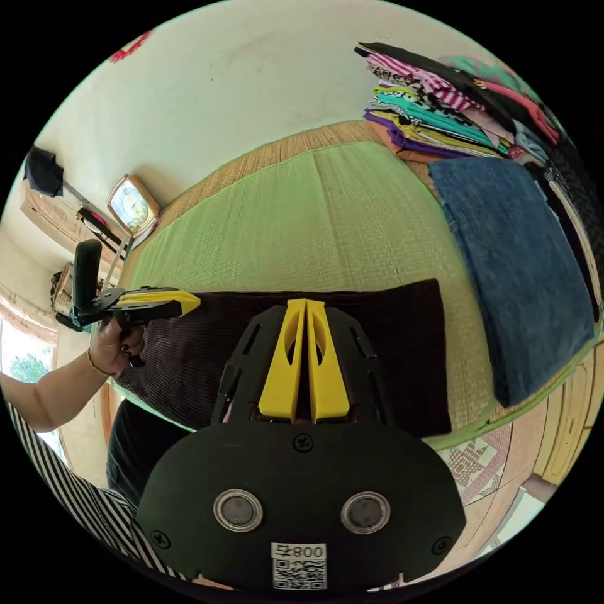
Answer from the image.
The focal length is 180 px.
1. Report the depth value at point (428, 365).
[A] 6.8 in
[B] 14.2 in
[A]
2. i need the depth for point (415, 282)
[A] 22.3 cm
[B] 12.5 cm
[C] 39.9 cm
[A]
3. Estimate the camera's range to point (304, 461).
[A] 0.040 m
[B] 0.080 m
[A]
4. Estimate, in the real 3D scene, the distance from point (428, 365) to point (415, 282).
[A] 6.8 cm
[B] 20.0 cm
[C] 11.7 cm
[C]
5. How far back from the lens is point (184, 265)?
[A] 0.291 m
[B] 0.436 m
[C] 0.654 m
[B]
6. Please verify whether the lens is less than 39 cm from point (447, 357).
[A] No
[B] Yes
[B]
